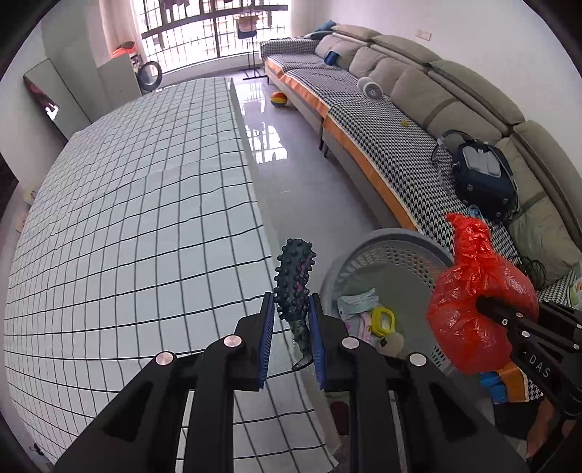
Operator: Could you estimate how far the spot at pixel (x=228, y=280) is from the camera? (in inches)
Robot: 10.4 inches.
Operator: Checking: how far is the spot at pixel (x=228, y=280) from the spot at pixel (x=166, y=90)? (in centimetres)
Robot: 87.1 centimetres.
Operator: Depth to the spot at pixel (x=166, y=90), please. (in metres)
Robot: 0.637 metres.
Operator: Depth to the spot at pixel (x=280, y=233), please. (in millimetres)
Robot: 1191 millimetres.
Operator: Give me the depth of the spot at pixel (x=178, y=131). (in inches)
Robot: 17.5 inches.
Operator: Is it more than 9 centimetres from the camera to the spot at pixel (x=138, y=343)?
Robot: Yes.
